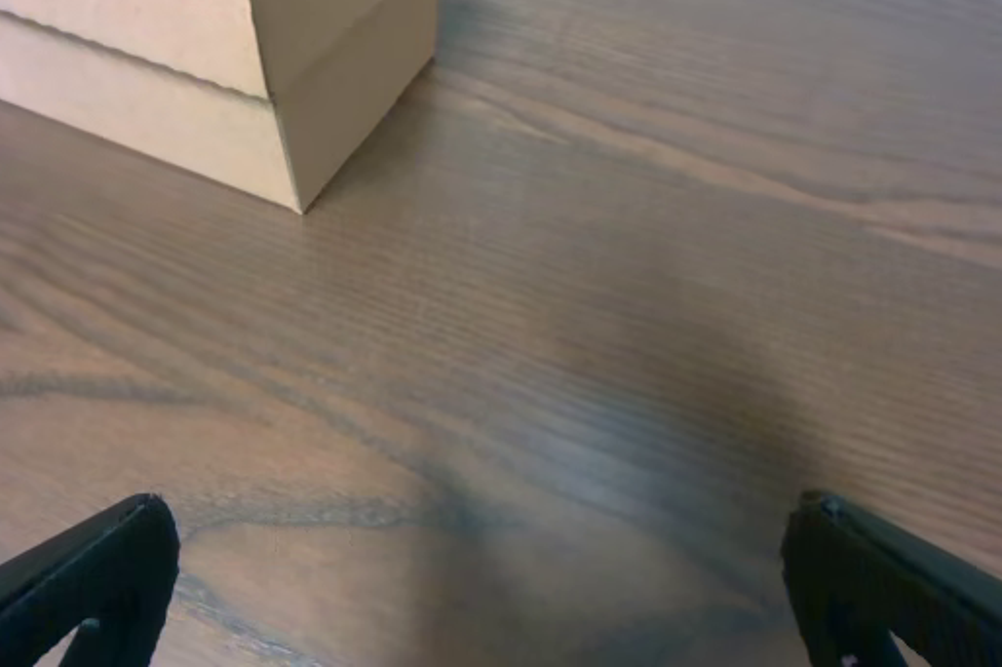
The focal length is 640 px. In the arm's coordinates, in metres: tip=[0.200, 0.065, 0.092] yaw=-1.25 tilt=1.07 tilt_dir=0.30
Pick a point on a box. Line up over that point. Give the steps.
Box: at (236, 69)
Where the gripper would land: (456, 654)
Gap right in the picture: about -0.080 m
Gap up in the picture: about 0.163 m
Picture right, in the arm's axes = (cos(yaw), sin(yaw)) = (cos(-1.25), sin(-1.25)) = (0.315, -0.949)
Picture up, in the arm's axes = (-sin(yaw), cos(yaw)) = (0.949, 0.315)
Move = gap right * picture right + gap up * picture up = -0.080 * (0.315, -0.949) + 0.163 * (0.949, 0.315) = (0.129, 0.127) m
Goal = tip + move = (0.200, 0.065) + (0.129, 0.127) = (0.329, 0.192) m
Distance to move = sqrt(0.129^2 + 0.127^2) = 0.181 m
Lined up already (within 0.02 m)? 0.181 >= 0.02, so no
